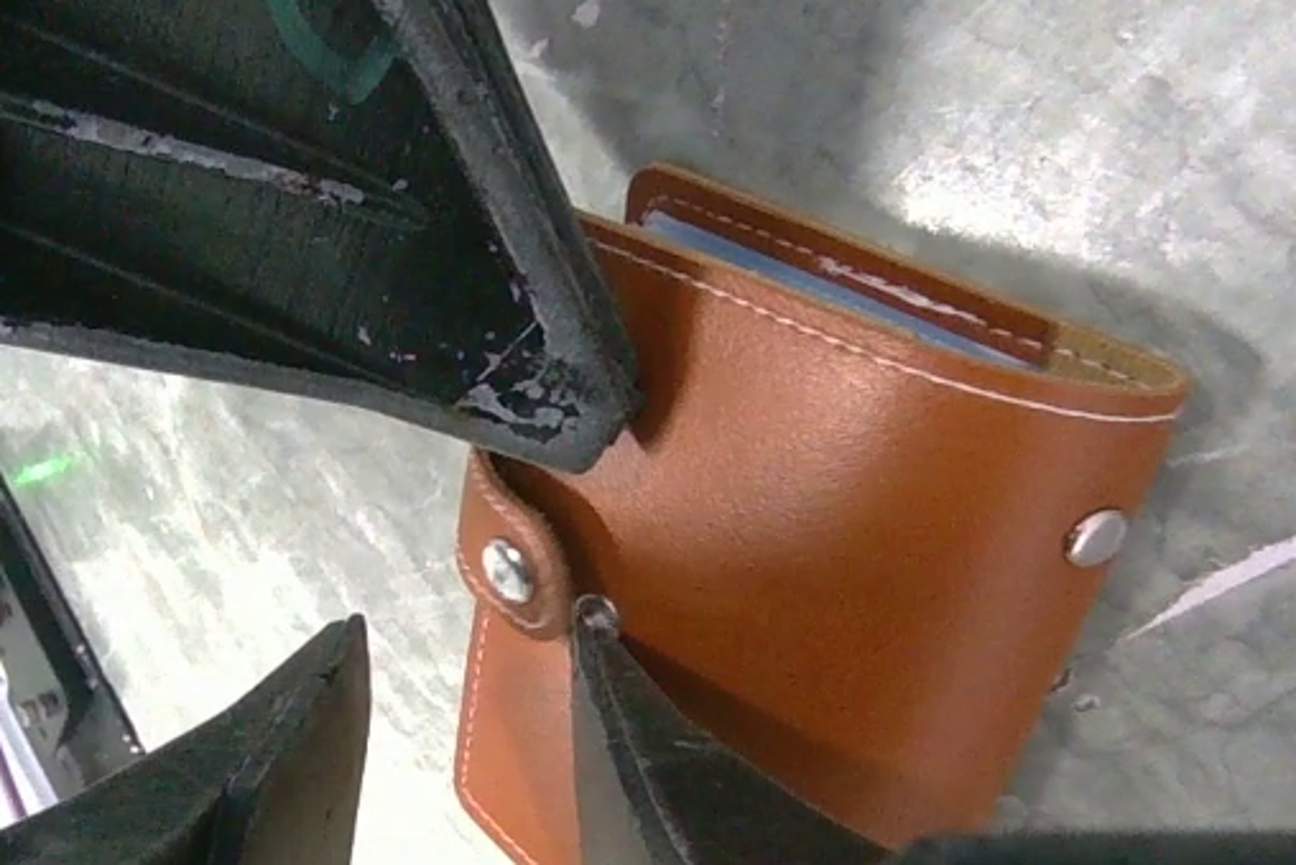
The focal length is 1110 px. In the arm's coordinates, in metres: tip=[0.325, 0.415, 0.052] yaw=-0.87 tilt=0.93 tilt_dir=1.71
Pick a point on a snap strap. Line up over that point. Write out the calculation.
Snap strap: pixel (531, 539)
Going straight down, the gripper lands at: (518, 623)
Error right in the image ≈ 0.003 m
Error up in the image ≈ 0.014 m
Image right, in the arm's axes = (cos(yaw), sin(yaw)) = (cos(-0.87), sin(-0.87)) = (0.645, -0.764)
Image up, in the arm's axes = (-sin(yaw), cos(yaw)) = (0.764, 0.645)
Move = error right × image right + error up × image up = 0.003 × (0.645, -0.764) + 0.014 × (0.764, 0.645) = (0.013, 0.007) m
Goal = tip + move = (0.325, 0.415) + (0.013, 0.007) = (0.338, 0.422) m
Distance to move = √(0.013² + 0.007²) = 0.015 m
Already lined up (within 0.02 m)? 0.015 < 0.02, so yes
